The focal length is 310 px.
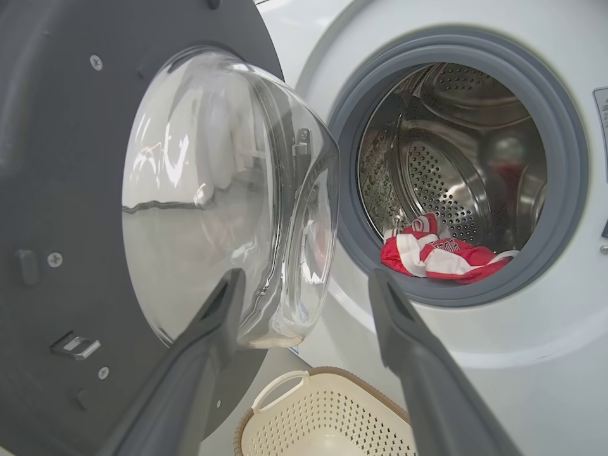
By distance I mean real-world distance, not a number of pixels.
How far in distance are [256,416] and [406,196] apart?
61.9 centimetres

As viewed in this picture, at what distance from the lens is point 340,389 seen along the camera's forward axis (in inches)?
20.57

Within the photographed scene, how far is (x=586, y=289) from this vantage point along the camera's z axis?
0.958 feet

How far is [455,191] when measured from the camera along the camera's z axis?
71.7cm

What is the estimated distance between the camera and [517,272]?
1.085 feet

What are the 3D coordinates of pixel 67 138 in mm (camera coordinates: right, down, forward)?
(-115, -44, 149)

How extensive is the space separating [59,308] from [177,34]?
19.0 centimetres

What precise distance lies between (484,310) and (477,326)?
26 millimetres

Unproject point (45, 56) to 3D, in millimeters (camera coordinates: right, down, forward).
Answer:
(-116, -77, 137)

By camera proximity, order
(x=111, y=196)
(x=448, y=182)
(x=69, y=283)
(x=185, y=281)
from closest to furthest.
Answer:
(x=69, y=283) → (x=111, y=196) → (x=185, y=281) → (x=448, y=182)

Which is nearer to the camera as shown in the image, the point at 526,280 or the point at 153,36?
the point at 153,36

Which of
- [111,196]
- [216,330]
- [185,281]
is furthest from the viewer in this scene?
[185,281]

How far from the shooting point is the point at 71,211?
0.496 feet

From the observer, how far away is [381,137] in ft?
2.406

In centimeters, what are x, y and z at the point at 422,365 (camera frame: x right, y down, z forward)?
(2.6, 3.0, 6.6)

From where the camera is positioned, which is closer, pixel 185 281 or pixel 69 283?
pixel 69 283

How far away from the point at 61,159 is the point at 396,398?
54.4 cm

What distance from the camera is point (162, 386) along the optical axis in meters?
0.062

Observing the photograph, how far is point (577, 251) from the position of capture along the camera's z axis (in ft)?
0.956

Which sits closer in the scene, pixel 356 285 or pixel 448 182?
pixel 356 285

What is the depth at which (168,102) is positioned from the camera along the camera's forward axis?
20.4 centimetres

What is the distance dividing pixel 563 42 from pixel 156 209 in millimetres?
348
